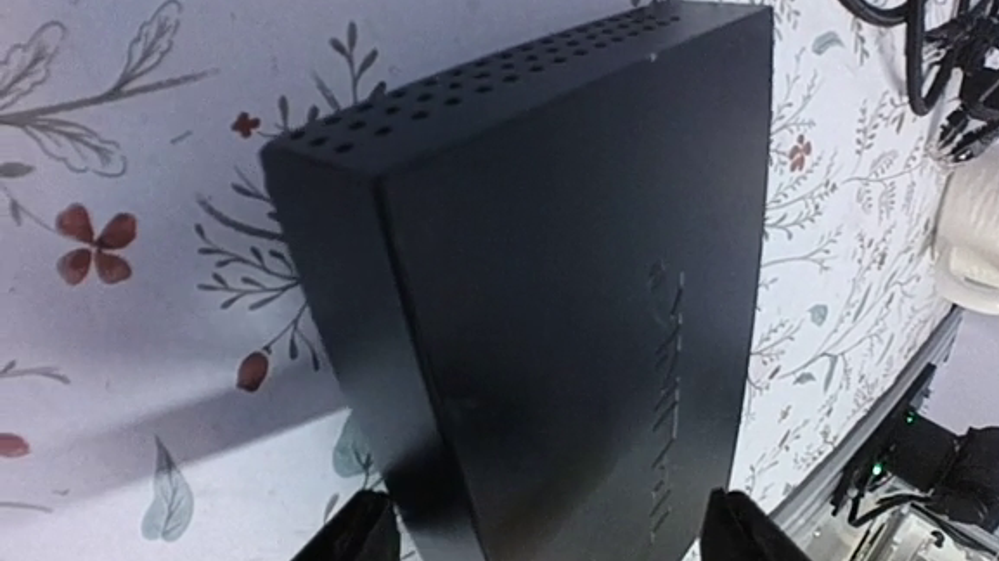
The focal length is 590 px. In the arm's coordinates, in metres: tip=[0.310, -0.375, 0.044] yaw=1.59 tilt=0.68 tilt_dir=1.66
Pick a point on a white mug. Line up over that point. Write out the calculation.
White mug: at (996, 236)
Going straight down, the gripper lands at: (550, 518)
Gap right in the image ≈ 0.357 m
Gap up in the image ≈ -0.045 m, after correcting for the viewing angle (in raw pixels, the point is above the landing spot)
Image right, in the arm's axes = (cos(yaw), sin(yaw)) = (cos(1.59), sin(1.59)) = (-0.019, 1.000)
Image up, in the arm's axes = (-sin(yaw), cos(yaw)) = (-1.000, -0.019)
Move = gap right × image right + gap up × image up = 0.357 × (-0.019, 1.000) + (-0.045) × (-1.000, -0.019) = (0.038, 0.358) m
Goal = tip + move = (0.310, -0.375) + (0.038, 0.358) = (0.348, -0.017) m
Distance to move = √(0.038² + 0.358²) = 0.360 m
Lined up to begin with (within 0.02 m)? 0.360 ≥ 0.02, so no
